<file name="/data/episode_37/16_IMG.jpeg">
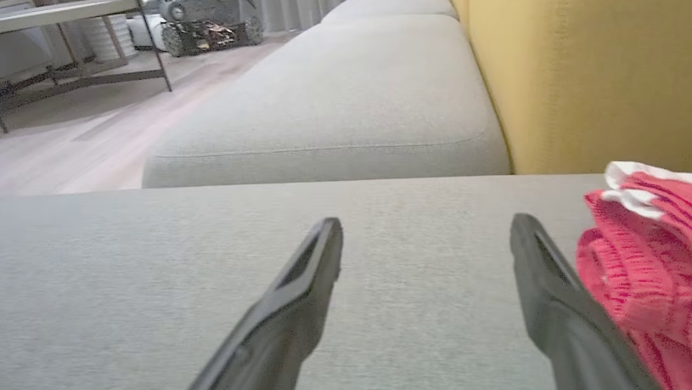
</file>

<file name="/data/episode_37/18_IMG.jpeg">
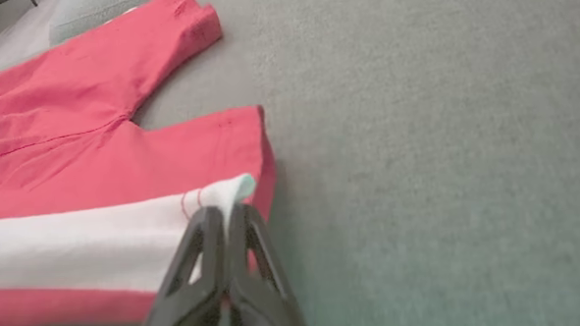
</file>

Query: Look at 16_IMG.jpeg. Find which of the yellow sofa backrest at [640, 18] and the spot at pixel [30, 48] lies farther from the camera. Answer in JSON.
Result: {"estimate": "spot at pixel [30, 48]"}
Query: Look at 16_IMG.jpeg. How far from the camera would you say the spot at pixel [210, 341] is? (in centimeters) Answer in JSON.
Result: {"estimate_cm": 25.6}
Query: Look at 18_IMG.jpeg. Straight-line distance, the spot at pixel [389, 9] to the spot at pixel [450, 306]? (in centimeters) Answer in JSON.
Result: {"estimate_cm": 17.8}
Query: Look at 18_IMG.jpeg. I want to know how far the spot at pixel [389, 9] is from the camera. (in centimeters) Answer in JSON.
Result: {"estimate_cm": 27.9}
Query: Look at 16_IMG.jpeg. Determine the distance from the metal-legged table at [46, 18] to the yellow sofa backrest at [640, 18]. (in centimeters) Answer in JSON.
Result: {"estimate_cm": 229.7}
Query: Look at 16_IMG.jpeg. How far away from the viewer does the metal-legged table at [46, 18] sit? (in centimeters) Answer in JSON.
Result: {"estimate_cm": 197.0}
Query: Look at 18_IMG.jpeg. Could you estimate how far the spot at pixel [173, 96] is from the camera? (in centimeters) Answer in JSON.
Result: {"estimate_cm": 28.2}
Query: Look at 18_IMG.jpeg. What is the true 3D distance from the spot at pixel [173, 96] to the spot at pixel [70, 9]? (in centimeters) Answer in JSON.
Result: {"estimate_cm": 50.9}
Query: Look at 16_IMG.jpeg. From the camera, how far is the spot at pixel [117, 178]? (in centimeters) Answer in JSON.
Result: {"estimate_cm": 146.7}
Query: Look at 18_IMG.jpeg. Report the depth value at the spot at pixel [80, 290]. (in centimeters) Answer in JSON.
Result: {"estimate_cm": 12.5}
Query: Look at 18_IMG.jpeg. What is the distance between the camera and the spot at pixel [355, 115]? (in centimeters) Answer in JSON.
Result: {"estimate_cm": 22.5}
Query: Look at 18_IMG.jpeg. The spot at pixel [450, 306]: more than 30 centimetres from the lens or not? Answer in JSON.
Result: {"estimate": false}
